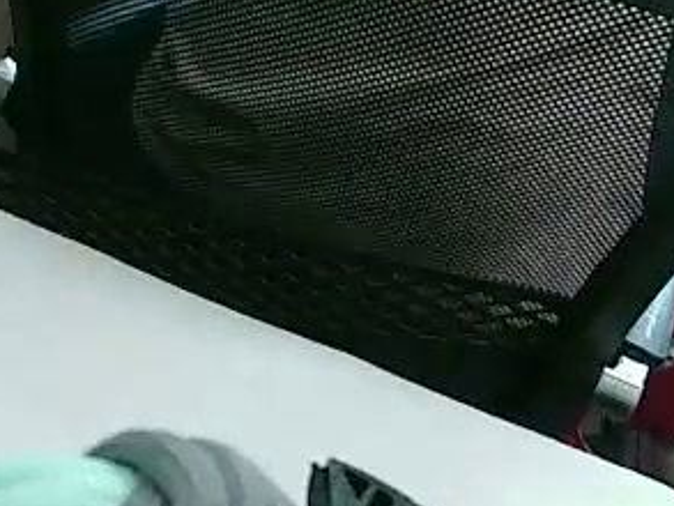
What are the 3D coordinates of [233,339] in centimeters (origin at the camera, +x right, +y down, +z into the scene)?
(-4.3, 3.6, 42.7)

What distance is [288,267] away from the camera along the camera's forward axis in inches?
24.10

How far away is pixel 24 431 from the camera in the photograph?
35.6 cm

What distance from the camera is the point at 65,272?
427 millimetres

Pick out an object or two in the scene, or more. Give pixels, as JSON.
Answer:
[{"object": "chair", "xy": [465, 132]}]

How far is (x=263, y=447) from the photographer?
0.38 metres

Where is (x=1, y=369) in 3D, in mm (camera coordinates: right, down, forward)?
(-123, 42, 374)

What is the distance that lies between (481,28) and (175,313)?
0.639 ft

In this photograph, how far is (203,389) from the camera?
399 mm

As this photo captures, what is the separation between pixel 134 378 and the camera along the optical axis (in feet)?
1.28

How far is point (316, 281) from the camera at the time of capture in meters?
0.61

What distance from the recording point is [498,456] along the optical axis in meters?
0.42
